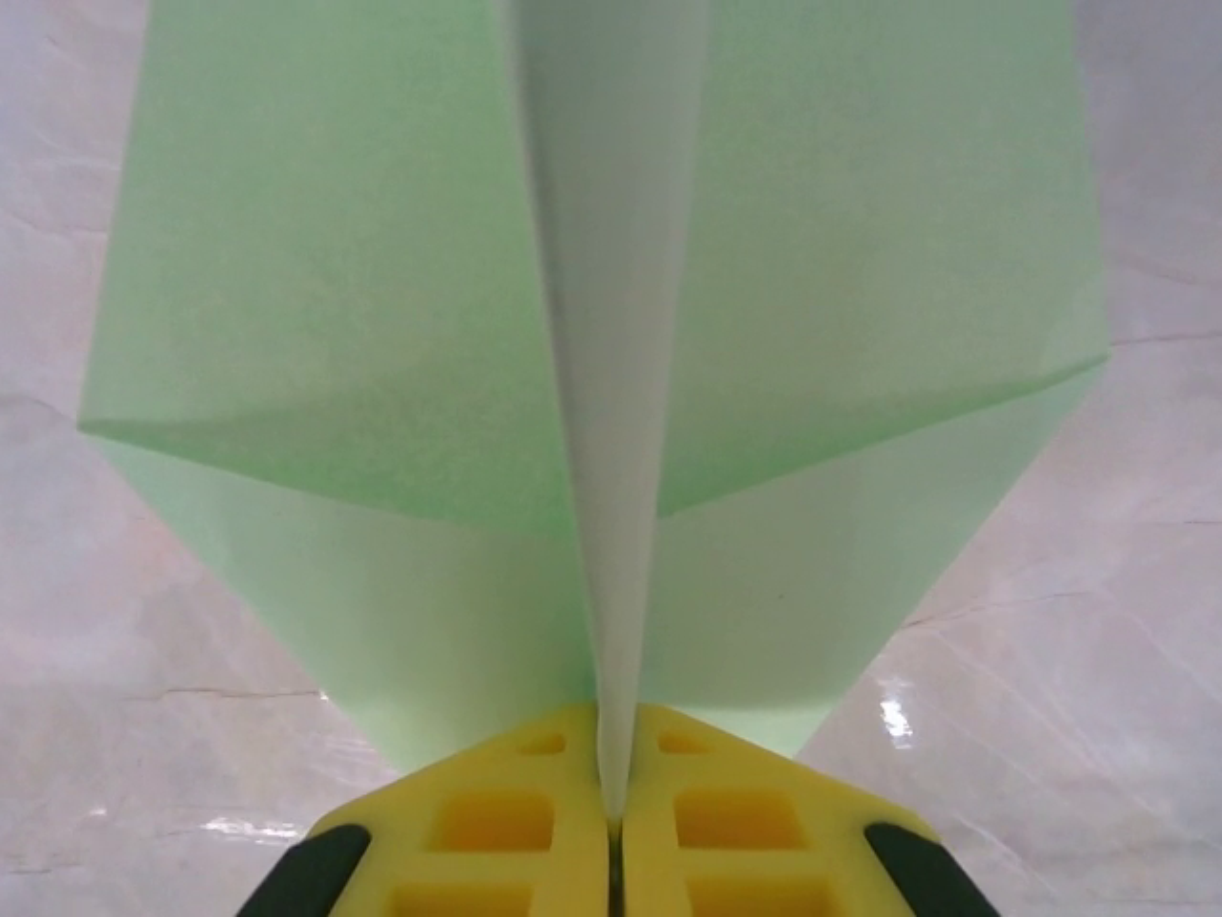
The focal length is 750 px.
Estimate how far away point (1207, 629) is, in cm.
11.7
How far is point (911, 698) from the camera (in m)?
0.125
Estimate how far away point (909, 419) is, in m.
0.101
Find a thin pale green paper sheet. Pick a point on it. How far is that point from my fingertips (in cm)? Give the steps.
Where the fingertips would meet: at (614, 744), depth ≈ 9.3 cm
Thin pale green paper sheet: at (358, 272), depth ≈ 10.0 cm
Forward = object depth − fingertip depth = 10.0 − 9.3 = 0.7 cm
Right of the fingertips ≈ -3.4 cm
Down from the fingertips ≈ -6.0 cm
Total distance = √(forward² + right² + down²) = √(0.7² + (-3.4)² + (-6.0)²) = 6.9 cm
